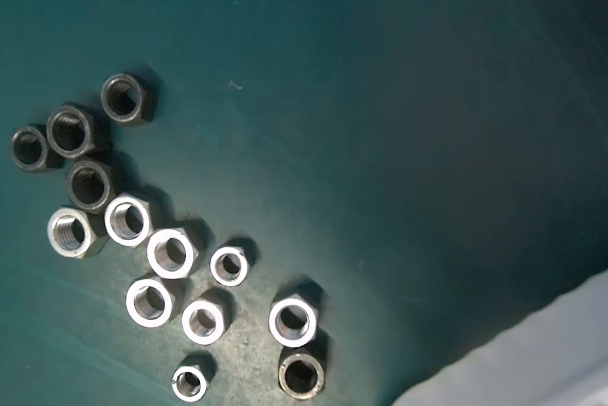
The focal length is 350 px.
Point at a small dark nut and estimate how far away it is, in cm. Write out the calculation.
Pixel: (31, 154)
Edge pixels: (18, 128), (45, 171)
Size in the image = sqrt((45 - 18)^2 + (171 - 128)^2) = 51 px
True size: about 2.3 cm
Depth = focal length * true size / size in the image = 350 * 2.3 / 51 = 15.8 cm
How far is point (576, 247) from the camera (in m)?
0.164
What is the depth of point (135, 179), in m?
0.176
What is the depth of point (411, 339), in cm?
17.5
